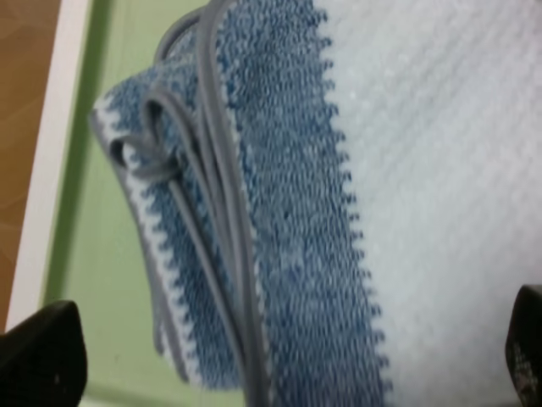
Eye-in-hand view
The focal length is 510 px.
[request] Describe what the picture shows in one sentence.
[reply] A folded blue and white knitted cloth with grey cord or trim lies on a light green surface with a white rim, with dark gripper fingertips at the lower left and right edges.
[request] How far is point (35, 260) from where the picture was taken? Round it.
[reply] 28 cm
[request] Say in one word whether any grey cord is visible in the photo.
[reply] Yes
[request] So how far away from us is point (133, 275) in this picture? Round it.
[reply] 28 cm
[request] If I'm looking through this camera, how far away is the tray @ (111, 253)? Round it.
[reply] 28 cm
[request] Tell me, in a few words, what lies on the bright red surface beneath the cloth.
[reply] The surface is light green, not red.
